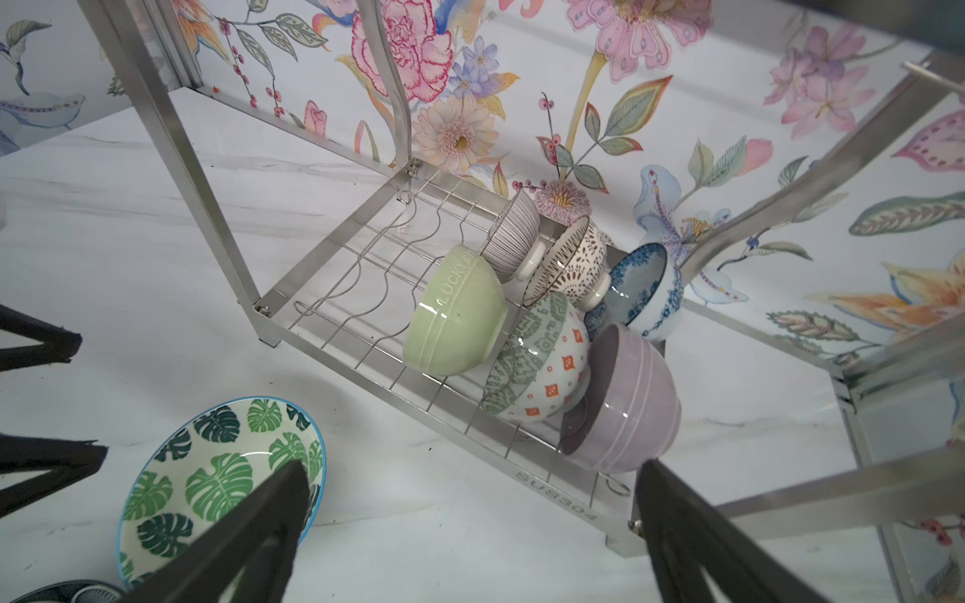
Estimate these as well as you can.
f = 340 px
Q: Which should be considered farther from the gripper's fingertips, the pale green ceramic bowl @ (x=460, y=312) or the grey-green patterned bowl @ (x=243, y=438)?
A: grey-green patterned bowl
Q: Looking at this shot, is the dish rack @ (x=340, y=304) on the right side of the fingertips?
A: no
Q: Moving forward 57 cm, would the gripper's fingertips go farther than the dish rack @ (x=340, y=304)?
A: yes
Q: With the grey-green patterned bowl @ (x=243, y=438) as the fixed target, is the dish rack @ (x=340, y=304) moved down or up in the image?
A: down
